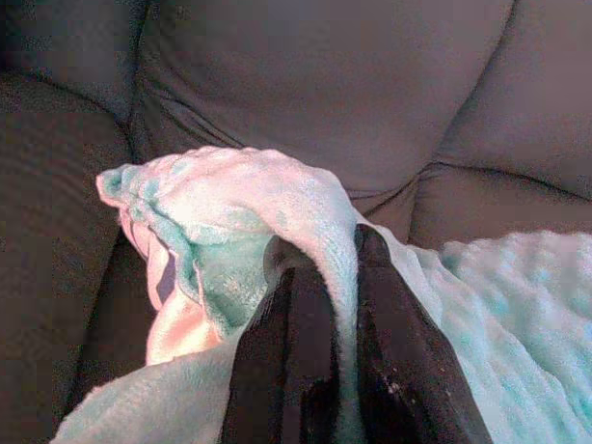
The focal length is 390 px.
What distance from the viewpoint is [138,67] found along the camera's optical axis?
512mm

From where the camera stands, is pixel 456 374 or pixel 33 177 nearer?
pixel 456 374

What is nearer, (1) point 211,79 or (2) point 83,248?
(2) point 83,248

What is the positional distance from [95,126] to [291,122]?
26.0 centimetres

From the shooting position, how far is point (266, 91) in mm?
512

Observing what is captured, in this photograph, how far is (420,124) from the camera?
0.626 metres

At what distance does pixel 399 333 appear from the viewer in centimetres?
6.4

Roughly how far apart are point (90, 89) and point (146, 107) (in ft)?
0.257

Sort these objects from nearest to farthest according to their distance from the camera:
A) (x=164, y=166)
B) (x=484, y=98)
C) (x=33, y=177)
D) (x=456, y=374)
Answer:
(x=456, y=374) → (x=164, y=166) → (x=33, y=177) → (x=484, y=98)

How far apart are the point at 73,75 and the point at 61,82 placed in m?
0.019

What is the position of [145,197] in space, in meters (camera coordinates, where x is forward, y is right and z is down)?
(0.143, -0.055, -0.009)

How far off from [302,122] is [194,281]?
0.447m

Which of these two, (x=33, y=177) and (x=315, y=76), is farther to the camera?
(x=315, y=76)

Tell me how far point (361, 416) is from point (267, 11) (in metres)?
0.494

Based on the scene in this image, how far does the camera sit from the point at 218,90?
504 millimetres

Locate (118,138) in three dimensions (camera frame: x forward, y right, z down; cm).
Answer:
(54.3, -24.6, -11.5)

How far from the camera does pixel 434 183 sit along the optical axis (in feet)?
2.482

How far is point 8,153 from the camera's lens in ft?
1.314

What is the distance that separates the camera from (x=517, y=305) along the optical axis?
0.442ft

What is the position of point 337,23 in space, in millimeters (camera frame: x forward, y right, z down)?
(492, 53, -251)

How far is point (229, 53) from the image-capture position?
0.483 meters

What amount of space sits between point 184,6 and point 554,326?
495mm

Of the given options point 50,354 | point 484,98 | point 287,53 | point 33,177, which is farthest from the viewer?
point 484,98
